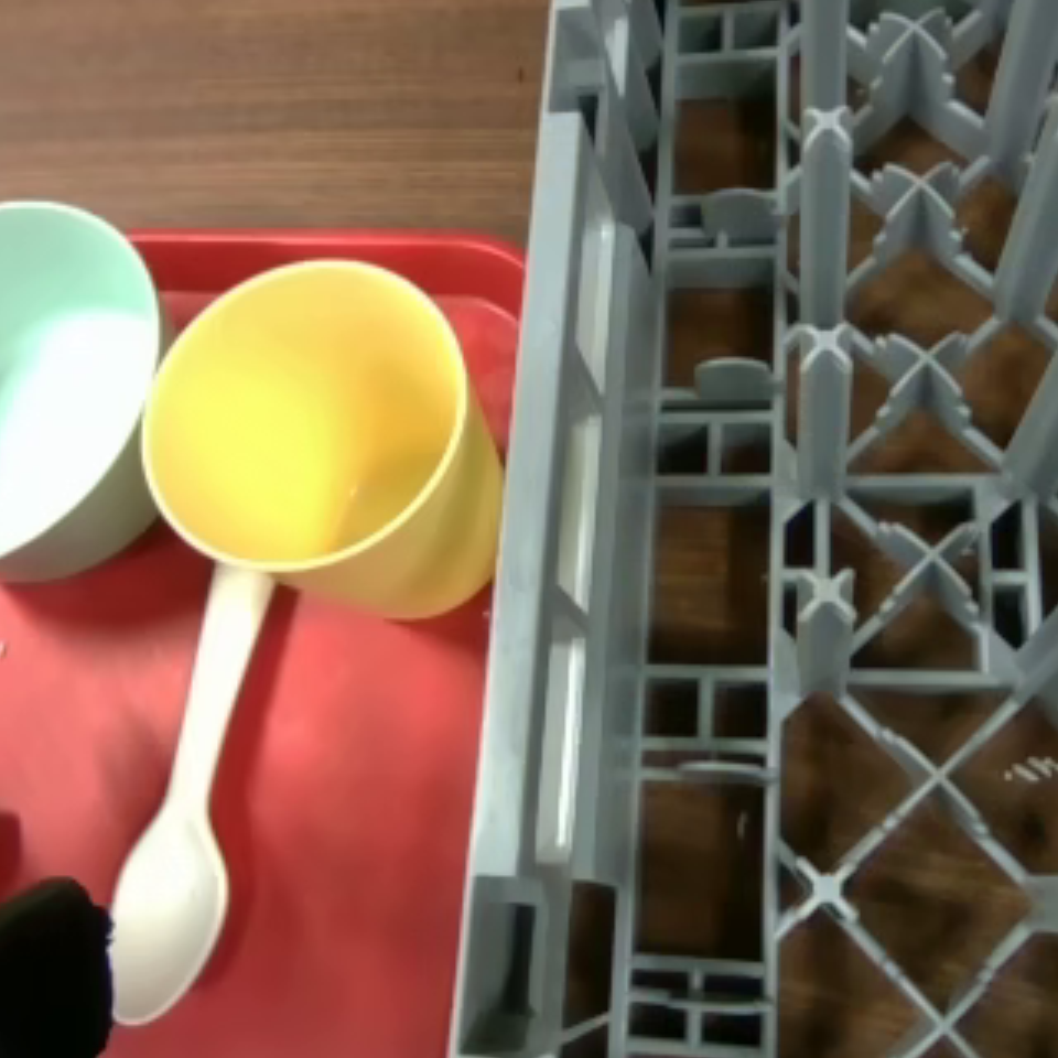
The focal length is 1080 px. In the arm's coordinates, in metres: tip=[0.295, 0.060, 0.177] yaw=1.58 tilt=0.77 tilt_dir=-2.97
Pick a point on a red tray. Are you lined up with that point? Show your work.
Red tray: pixel (302, 1039)
Spot straight below the gripper: (726, 920)
Offset right in the picture ≈ -0.110 m
Offset up in the picture ≈ -0.031 m
Picture right, in the arm's axes = (cos(yaw), sin(yaw)) = (cos(1.58), sin(1.58)) = (-0.009, 1.000)
Picture up, in the arm's axes = (-sin(yaw), cos(yaw)) = (-1.000, -0.009)
Move = offset right × picture right + offset up × picture up = -0.110 × (-0.009, 1.000) + (-0.031) × (-1.000, -0.009) = (0.032, -0.110) m
Goal = tip + move = (0.295, 0.060) + (0.032, -0.110) = (0.327, -0.050) m
Length of the move = √(0.032² + (-0.110)²) = 0.115 m
Lined up (within 0.02 m)? 0.115 ≥ 0.02, so no
